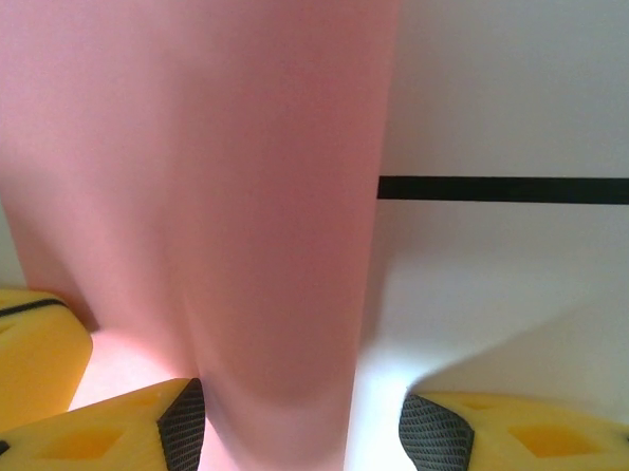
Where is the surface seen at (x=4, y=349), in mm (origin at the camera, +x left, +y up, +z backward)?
(61, -22, -80)

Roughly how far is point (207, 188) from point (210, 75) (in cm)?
1.8

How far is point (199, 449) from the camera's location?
90 mm

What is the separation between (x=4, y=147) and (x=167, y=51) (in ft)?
0.14

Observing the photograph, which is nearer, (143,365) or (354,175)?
(354,175)

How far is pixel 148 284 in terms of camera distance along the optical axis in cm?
8.4

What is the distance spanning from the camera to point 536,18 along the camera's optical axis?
50 mm

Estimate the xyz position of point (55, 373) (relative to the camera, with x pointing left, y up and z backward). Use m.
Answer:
(0.057, -0.031, -0.090)

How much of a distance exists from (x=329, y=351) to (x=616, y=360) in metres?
0.05

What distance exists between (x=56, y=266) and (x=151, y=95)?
5.1cm

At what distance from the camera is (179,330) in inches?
3.45

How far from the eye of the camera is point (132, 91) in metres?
0.07

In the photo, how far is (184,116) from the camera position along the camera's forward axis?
0.07 metres

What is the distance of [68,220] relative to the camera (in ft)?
0.27

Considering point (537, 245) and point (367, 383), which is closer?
point (537, 245)

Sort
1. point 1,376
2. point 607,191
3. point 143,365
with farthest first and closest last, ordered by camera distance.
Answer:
1. point 143,365
2. point 1,376
3. point 607,191

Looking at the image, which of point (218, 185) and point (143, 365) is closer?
point (218, 185)

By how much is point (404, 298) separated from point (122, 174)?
0.177ft

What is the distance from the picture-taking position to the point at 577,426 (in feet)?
0.22

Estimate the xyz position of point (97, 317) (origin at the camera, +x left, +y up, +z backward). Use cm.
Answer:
(5.0, -1.9, -9.5)

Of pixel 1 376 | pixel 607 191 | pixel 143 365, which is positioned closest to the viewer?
pixel 607 191

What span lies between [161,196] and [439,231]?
4.7cm

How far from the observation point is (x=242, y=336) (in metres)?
0.08
